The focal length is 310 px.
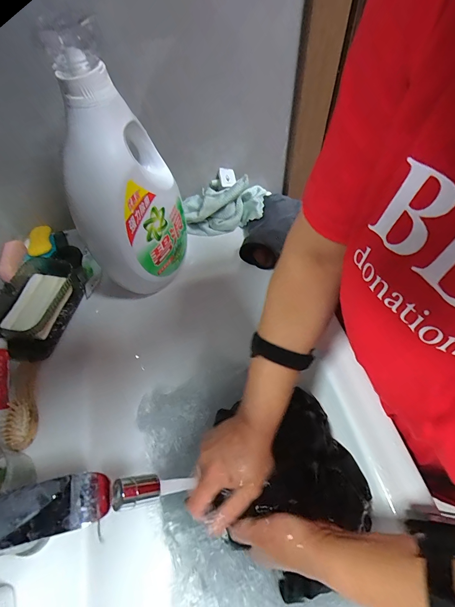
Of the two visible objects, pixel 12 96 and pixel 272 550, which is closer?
pixel 272 550

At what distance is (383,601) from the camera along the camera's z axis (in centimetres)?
24.7

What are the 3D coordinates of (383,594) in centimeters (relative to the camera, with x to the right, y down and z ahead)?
(12.8, 23.7, 24.9)

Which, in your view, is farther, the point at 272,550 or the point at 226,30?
the point at 226,30

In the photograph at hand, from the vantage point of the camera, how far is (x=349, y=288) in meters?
0.25

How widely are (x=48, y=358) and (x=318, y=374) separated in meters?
0.41

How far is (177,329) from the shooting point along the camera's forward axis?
0.55 m

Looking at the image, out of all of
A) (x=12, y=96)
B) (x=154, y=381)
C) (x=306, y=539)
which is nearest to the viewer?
(x=306, y=539)

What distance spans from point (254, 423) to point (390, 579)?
0.17 metres

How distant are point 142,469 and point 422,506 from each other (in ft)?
1.22

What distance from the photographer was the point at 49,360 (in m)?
0.47

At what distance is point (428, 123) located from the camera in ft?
0.51

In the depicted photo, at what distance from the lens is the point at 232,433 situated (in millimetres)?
369

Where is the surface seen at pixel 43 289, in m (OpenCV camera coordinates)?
(-0.290, -0.022, 0.480)

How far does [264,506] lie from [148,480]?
13.0 cm

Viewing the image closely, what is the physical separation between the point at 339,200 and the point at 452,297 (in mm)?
118

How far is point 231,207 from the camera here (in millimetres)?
571

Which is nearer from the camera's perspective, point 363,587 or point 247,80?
point 363,587

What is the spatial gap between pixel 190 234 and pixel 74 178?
0.23 metres

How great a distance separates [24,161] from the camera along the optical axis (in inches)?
22.33

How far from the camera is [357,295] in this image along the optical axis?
240mm

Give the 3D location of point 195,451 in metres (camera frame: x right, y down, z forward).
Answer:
(-0.050, 0.233, 0.479)

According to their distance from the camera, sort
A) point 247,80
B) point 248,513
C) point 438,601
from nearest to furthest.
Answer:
point 438,601
point 248,513
point 247,80
